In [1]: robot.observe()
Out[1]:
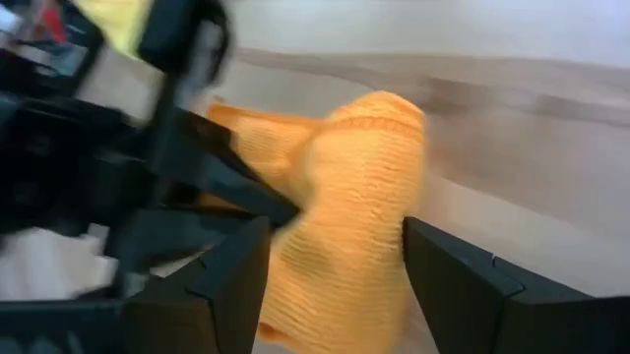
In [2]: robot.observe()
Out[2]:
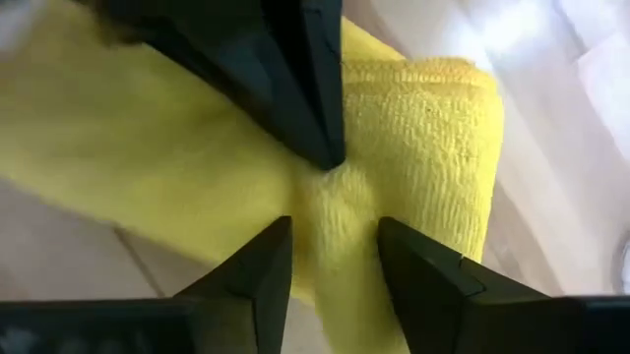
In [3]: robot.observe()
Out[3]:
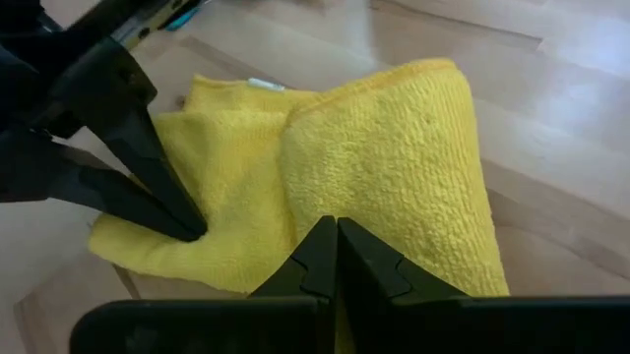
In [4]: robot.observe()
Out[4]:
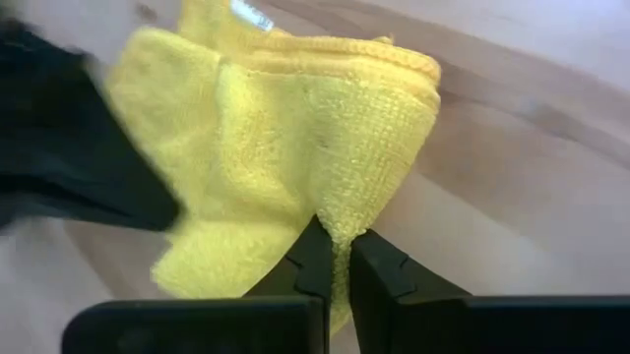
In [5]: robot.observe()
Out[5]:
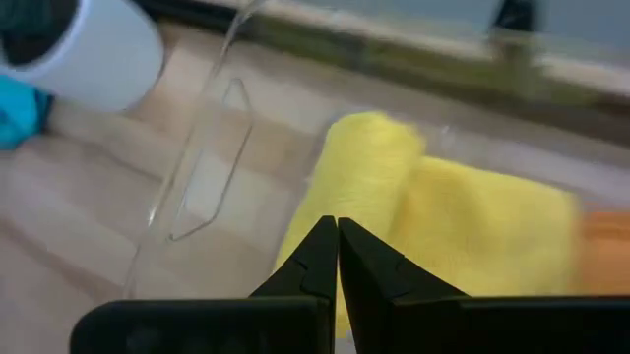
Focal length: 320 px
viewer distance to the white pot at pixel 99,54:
23 centimeters
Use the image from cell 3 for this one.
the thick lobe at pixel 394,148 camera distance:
11 centimeters
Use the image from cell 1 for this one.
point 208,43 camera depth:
16 centimeters
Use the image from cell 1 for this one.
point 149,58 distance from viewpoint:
14 centimeters
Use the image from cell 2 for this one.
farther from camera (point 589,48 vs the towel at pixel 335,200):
Point 589,48
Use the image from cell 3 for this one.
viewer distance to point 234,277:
13 centimeters
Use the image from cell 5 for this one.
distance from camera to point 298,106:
23 centimeters
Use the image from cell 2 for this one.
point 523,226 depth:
15 centimeters
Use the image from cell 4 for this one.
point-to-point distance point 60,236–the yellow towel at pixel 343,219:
18 centimeters
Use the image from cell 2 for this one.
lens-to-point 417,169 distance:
10 centimeters
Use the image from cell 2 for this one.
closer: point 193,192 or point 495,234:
Point 193,192
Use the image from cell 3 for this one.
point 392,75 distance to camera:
12 centimeters
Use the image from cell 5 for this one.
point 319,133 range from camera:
23 centimeters
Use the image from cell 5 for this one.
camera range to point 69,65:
22 centimeters
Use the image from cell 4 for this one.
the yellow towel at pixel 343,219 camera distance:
9 centimeters
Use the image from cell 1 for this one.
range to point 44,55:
47 centimeters
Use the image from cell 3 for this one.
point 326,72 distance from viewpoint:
19 centimeters
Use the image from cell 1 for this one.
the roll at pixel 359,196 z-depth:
11 centimeters
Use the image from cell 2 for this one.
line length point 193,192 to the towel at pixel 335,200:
5 centimeters
